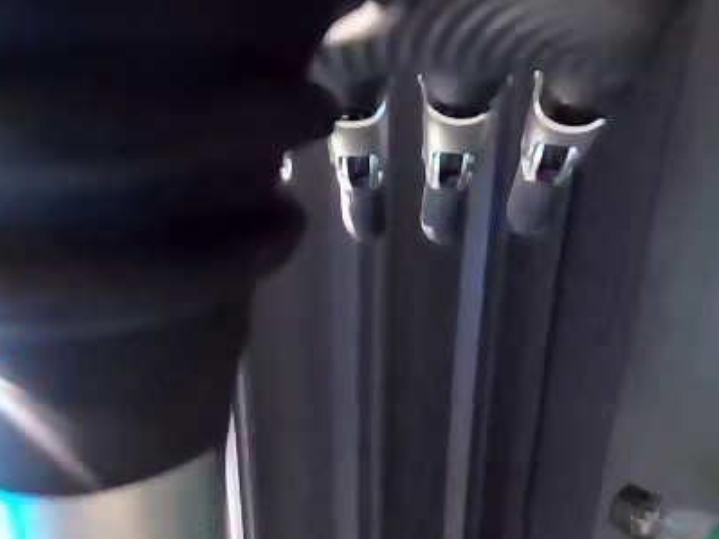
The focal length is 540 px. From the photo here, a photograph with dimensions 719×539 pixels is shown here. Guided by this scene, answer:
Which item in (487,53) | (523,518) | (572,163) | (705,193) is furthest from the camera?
(523,518)

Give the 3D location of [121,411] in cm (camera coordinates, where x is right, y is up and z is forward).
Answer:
(-2.8, -1.7, 6.2)

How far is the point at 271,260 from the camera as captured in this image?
0.07 meters

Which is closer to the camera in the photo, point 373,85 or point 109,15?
point 109,15

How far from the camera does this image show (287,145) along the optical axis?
0.06 meters

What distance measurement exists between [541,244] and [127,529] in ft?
1.29

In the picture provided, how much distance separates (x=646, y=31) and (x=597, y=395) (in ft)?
1.46

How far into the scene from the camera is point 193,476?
71 millimetres

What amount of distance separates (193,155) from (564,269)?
0.46 m

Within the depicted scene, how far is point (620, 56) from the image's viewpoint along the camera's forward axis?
83 mm

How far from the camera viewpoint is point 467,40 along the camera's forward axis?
0.08m

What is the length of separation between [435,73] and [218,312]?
51 mm

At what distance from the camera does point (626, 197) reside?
0.44 meters

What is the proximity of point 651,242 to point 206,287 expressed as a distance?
0.44 m

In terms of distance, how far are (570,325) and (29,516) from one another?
18.33 inches

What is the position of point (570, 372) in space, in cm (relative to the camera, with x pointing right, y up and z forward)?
(18.6, -9.1, 47.8)

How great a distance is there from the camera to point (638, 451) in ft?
1.47

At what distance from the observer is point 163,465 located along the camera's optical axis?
0.222 ft

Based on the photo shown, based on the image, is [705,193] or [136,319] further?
[705,193]

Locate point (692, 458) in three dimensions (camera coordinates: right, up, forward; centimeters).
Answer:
(26.2, -14.8, 41.8)

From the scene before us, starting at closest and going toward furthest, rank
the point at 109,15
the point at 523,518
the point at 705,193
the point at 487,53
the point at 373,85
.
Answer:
the point at 109,15 < the point at 487,53 < the point at 373,85 < the point at 705,193 < the point at 523,518

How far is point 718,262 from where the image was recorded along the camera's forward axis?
39.5 cm

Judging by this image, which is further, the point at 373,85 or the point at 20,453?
the point at 373,85
